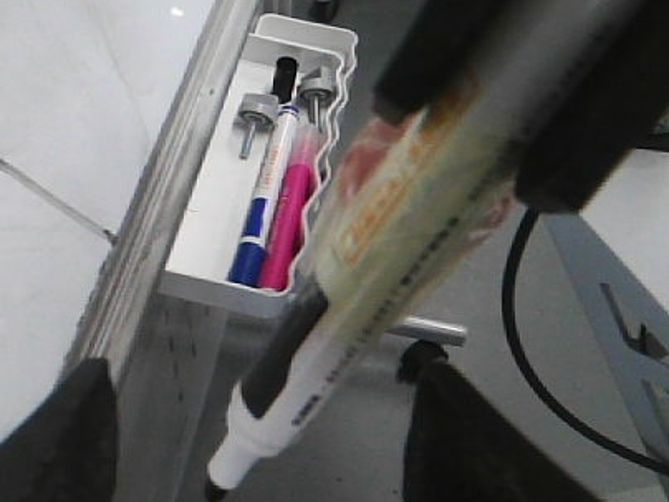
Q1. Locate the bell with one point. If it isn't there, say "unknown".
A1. unknown

Q2. At which pixel can you see the white holder, and how far away, in inches? If it isn't there, say "unknown".
A2. (x=282, y=176), 20.0 inches

